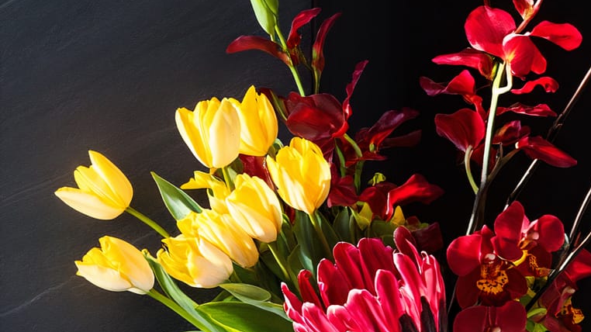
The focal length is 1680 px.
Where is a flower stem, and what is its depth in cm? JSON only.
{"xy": [489, 142], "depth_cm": 133.4}
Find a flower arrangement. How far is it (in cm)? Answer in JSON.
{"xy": [358, 242], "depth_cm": 127.2}
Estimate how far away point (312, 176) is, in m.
1.268
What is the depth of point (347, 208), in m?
1.351
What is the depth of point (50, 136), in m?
1.467
